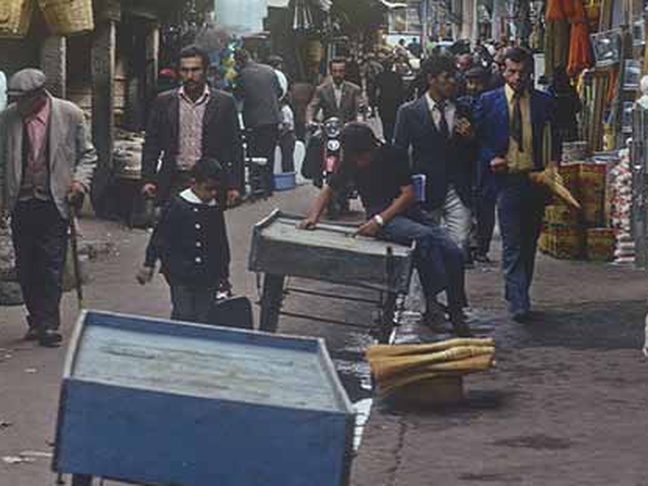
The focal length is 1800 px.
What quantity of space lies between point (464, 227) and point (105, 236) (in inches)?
244

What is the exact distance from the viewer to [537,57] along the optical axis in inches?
1266

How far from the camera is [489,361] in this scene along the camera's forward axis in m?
9.89

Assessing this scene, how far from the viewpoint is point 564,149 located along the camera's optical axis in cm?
1809

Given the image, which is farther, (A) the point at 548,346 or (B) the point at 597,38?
(B) the point at 597,38

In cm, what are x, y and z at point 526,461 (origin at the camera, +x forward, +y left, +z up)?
(857, -96, -104)

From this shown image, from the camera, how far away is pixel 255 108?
70.2ft

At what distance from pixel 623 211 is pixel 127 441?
12173 millimetres

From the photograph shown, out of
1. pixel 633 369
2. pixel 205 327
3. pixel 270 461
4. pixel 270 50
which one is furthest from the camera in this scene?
pixel 270 50

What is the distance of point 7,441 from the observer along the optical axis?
871cm

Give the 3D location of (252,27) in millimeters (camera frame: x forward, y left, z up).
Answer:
(22602, 907, 2722)

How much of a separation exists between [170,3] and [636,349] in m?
11.9

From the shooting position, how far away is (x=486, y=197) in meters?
14.4

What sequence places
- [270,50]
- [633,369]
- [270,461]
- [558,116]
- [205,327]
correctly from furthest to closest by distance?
[270,50] > [558,116] > [633,369] > [205,327] > [270,461]

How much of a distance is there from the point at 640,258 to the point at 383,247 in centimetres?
655

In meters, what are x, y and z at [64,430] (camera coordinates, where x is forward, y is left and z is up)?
(5.31, 0.77, -0.55)

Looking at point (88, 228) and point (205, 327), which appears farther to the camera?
point (88, 228)

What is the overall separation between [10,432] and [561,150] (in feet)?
33.1

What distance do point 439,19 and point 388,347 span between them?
58.5m

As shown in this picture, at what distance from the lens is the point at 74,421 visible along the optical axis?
17.4 ft

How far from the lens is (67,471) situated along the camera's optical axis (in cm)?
540

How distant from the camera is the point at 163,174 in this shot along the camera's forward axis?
11573 mm

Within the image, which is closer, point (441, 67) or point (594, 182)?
point (441, 67)
